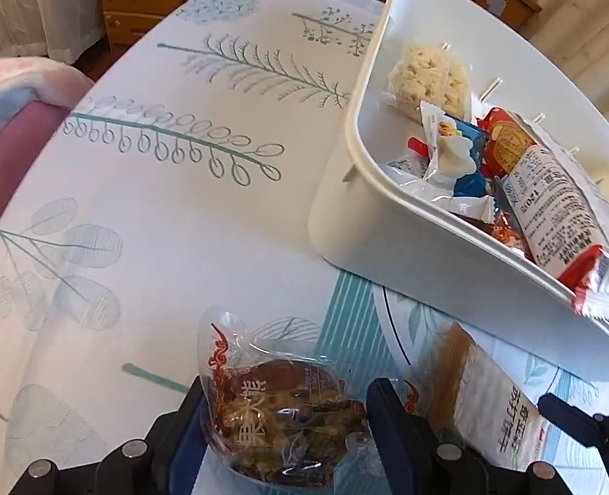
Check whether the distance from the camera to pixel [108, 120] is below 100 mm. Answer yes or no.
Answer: no
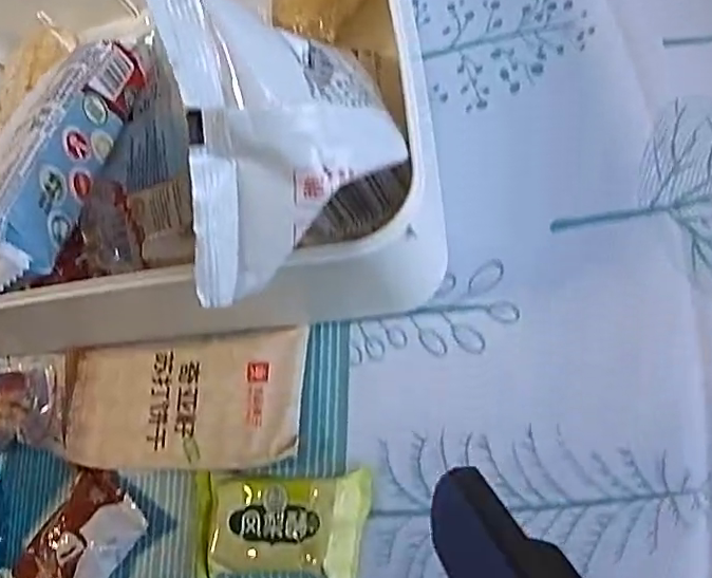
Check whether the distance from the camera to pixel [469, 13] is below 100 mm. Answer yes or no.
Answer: no
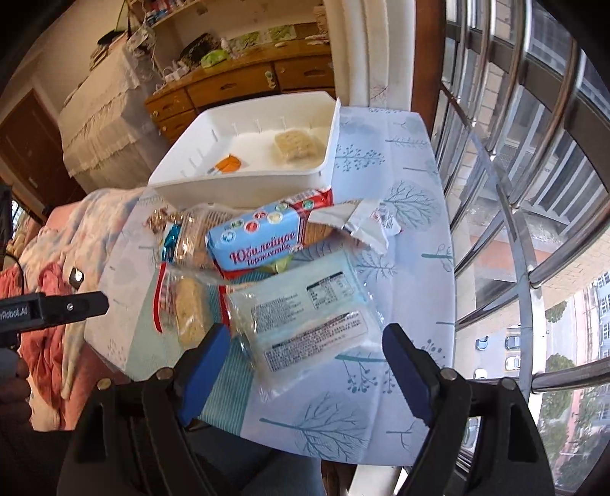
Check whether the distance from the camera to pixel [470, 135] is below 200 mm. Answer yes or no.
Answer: no
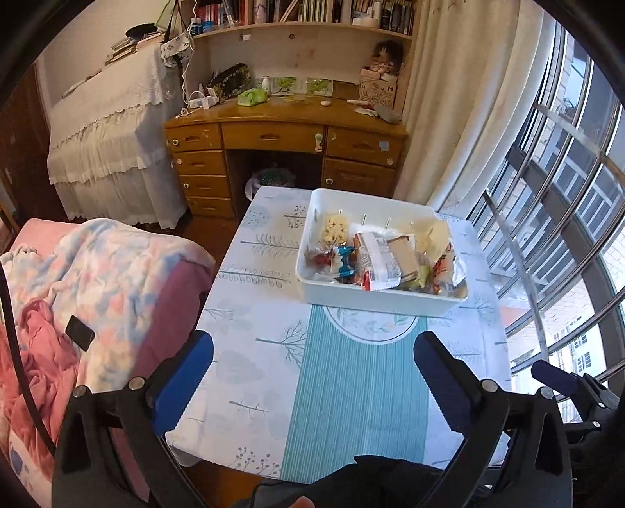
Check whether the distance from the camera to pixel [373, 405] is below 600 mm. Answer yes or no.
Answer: yes
